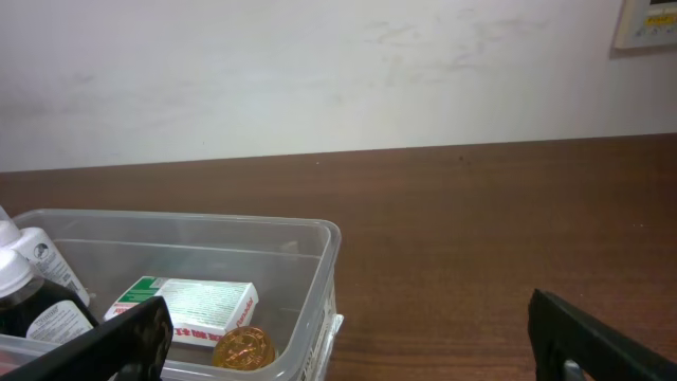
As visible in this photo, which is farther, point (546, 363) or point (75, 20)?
point (75, 20)

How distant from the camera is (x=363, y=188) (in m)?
0.508

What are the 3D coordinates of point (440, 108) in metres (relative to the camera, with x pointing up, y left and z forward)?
(0.136, -0.177, 0.577)

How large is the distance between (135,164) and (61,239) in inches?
15.23

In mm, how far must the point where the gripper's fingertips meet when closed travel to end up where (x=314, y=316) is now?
113

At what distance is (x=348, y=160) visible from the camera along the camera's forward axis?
1.967 feet

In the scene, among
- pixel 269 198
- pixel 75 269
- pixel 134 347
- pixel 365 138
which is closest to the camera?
pixel 134 347

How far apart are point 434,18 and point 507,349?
45.6 centimetres

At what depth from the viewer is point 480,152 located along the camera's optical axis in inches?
22.32

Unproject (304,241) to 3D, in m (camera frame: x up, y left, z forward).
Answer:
(-0.042, 0.025, 0.272)

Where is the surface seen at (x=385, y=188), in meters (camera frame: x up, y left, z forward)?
(0.001, -0.073, 0.501)

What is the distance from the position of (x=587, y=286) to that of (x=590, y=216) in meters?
0.122

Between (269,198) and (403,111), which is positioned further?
(403,111)

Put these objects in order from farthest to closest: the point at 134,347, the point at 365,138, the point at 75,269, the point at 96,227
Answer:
the point at 365,138 → the point at 75,269 → the point at 96,227 → the point at 134,347

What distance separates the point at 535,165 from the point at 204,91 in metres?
0.558

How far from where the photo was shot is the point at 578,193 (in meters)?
0.437

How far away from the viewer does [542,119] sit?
1.849 ft

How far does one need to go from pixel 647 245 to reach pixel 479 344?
227mm

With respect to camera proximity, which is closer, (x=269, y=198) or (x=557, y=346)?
(x=557, y=346)

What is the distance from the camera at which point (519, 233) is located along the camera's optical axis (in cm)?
38.2

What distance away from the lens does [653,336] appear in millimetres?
262

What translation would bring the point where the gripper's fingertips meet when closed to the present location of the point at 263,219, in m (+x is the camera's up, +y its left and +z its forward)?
(0.010, 0.058, 0.184)

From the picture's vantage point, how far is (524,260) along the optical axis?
1.133 feet

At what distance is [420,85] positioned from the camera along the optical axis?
1.846 feet

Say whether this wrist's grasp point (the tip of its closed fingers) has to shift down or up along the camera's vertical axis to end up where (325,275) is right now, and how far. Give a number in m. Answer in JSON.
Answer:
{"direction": "down", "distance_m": 0.022}

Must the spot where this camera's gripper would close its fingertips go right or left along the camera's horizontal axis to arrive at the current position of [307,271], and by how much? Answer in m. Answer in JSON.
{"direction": "left", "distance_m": 0.023}

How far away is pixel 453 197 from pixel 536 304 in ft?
1.281
